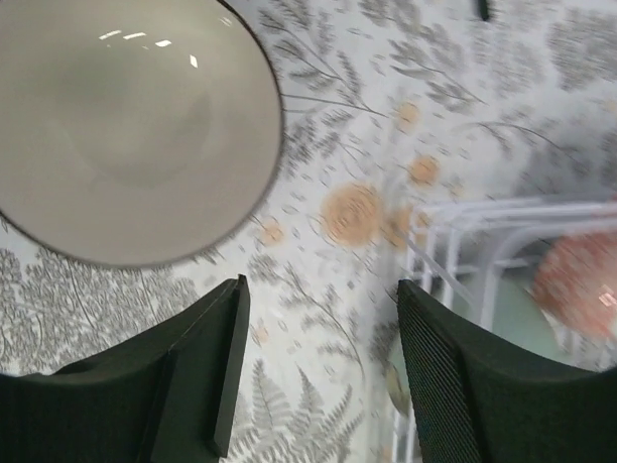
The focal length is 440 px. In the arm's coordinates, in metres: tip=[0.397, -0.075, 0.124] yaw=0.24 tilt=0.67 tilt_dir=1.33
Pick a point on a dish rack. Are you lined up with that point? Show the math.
Dish rack: at (480, 239)
Spot straight below the gripper: (255, 209)
Offset right in the image ≈ 0.159 m
Offset up in the image ≈ -0.035 m
Image right, in the arm's axes = (cos(yaw), sin(yaw)) = (cos(0.24), sin(0.24)) = (0.971, 0.238)
Image up, in the arm's axes = (-sin(yaw), cos(yaw)) = (-0.238, 0.971)
Move = offset right · image right + offset up · image up = 0.159 · (0.971, 0.238) + (-0.035) · (-0.238, 0.971) = (0.163, 0.004) m
New position = tip + move = (0.397, -0.075) + (0.163, 0.004) = (0.560, -0.071) m
Length of the move = √(0.163² + 0.004²) = 0.163 m
Lined up (within 0.02 m)? 0.163 ≥ 0.02, so no
